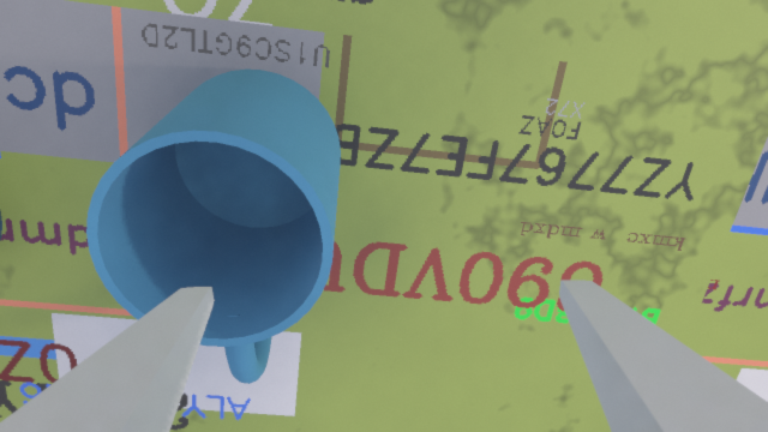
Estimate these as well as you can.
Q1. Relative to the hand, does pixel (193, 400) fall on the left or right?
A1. Easy: left.

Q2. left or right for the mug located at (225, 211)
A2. Left.

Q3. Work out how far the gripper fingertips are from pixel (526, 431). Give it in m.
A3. Around 0.230 m, I'd say.

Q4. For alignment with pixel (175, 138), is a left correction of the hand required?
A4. Yes.

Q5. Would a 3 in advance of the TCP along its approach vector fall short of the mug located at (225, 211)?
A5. Yes.

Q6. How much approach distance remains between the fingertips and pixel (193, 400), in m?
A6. 0.127 m ahead.

